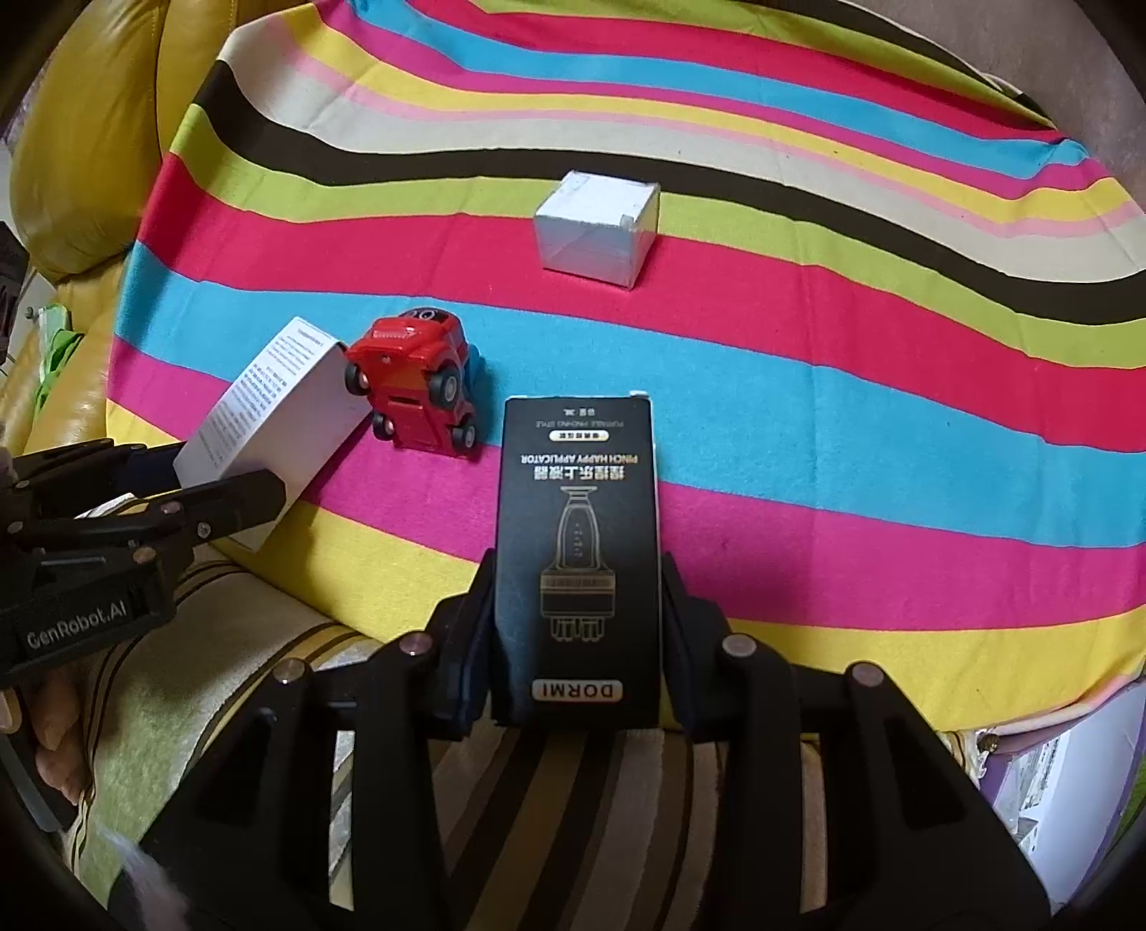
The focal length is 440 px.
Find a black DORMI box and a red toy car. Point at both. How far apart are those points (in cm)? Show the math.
Black DORMI box: pixel (579, 541), depth ≈ 9.7 cm
Red toy car: pixel (415, 363), depth ≈ 11.7 cm
Offset across the image ≈ 6.4 cm
Depth offset = 11.7 - 9.7 = 2.0 cm
Straight-line distance = sqrt(offset across the image^2 + depth offset^2) = sqrt(6.4^2 + 2.0^2) = 6.7 cm
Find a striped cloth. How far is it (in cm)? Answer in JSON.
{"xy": [881, 331], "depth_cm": 17.6}
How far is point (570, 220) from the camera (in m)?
0.164
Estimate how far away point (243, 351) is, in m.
0.191
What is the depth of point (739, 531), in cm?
14.1
